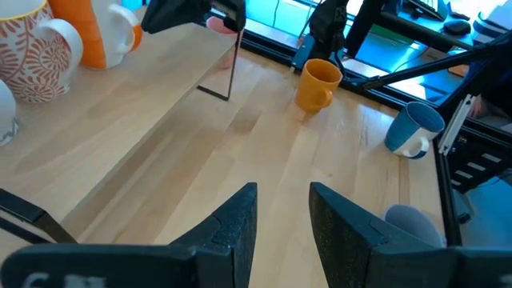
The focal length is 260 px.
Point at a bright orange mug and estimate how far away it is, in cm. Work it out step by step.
Position in the image: (314, 97)
Edges: (305, 111), (327, 61)
Span in pixels = √((327 - 305)² + (111 - 61)²) = 55 px
Actual span ≈ 12.7 cm
Depth = focal length × actual span / span in pixels = 260 × 12.7 / 55 = 60.0 cm
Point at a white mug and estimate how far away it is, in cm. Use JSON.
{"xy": [8, 103], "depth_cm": 22.6}
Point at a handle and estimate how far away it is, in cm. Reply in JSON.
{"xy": [136, 27], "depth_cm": 32.9}
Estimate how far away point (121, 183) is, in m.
0.422
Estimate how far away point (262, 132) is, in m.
0.563
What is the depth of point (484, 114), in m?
1.399
